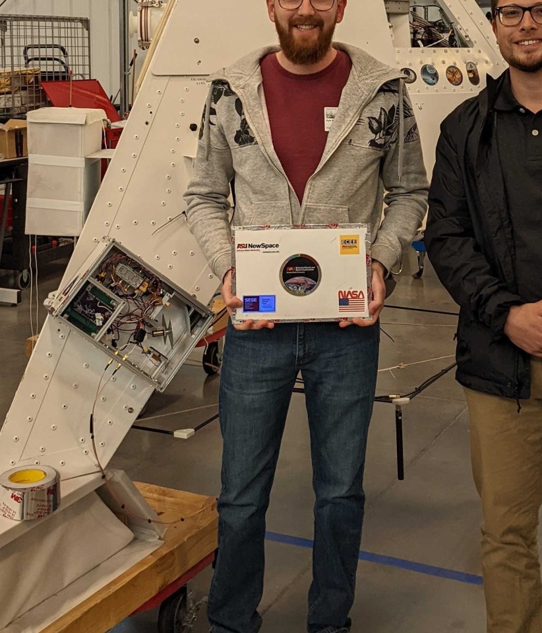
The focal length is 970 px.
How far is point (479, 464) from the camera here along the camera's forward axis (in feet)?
8.41

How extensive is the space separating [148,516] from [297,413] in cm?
224

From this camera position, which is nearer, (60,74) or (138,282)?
(138,282)

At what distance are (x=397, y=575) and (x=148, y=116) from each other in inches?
72.5

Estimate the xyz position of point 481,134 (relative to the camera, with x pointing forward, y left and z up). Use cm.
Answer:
(240, -53, 45)

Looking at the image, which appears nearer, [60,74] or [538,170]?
[538,170]

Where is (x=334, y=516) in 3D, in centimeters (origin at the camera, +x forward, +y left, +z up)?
(268, -18, -55)

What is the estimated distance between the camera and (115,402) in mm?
2931

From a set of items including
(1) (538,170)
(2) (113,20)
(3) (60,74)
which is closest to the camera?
(1) (538,170)

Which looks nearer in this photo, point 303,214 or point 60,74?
point 303,214

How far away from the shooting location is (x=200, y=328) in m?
2.97

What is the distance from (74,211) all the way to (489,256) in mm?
2715

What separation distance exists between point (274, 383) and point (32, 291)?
5.18m

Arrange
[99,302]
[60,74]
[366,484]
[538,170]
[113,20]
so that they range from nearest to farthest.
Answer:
1. [538,170]
2. [99,302]
3. [366,484]
4. [60,74]
5. [113,20]

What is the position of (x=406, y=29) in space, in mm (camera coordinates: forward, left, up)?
(4666, -660, 1401)

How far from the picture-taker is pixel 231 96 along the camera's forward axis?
253 centimetres

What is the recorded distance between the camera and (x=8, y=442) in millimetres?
2758

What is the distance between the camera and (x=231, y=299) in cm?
244

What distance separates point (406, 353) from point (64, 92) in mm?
4783

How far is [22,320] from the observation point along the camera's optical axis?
23.8 ft

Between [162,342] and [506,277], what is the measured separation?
108 cm

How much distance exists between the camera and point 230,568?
9.03 feet

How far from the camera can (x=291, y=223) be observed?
8.22ft
